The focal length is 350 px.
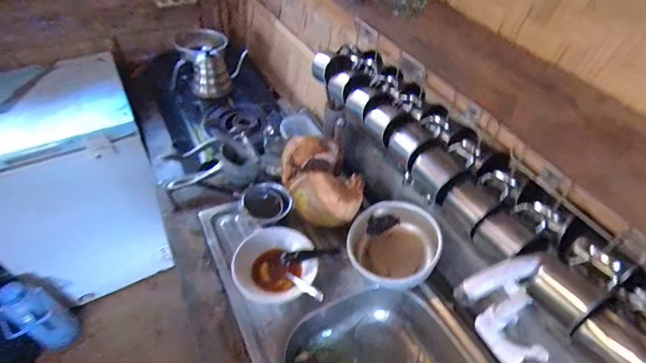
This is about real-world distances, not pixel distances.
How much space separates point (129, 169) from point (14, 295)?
590 millimetres

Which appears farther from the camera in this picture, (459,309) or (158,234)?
(158,234)

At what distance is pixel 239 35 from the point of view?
171.2 centimetres

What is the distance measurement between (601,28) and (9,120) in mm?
1707

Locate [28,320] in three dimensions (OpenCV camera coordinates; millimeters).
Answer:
(-1052, 497, 1253)

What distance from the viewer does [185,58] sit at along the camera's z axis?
1233 millimetres

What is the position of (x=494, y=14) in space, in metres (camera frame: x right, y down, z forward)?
(0.309, -0.300, 0.631)

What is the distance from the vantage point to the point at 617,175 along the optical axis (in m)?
0.406

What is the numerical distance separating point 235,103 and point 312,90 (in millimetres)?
284

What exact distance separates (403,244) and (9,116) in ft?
4.657

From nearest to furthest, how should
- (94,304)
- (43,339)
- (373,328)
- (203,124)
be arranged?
(373,328)
(203,124)
(43,339)
(94,304)

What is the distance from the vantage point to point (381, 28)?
2.352ft

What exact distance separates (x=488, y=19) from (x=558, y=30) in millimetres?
125

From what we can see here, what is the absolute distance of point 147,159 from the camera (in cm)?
128.0

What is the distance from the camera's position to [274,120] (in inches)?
49.31

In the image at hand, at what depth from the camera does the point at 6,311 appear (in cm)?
121.7

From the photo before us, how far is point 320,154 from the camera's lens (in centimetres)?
84.1

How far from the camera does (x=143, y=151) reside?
4.104 ft

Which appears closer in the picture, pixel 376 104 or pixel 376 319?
pixel 376 104

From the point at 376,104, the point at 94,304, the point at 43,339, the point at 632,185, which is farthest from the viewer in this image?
the point at 94,304

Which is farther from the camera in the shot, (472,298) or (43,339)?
(43,339)

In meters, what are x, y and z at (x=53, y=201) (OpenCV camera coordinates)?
(-0.941, 0.069, 1.225)

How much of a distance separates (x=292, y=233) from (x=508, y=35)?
56.6 centimetres
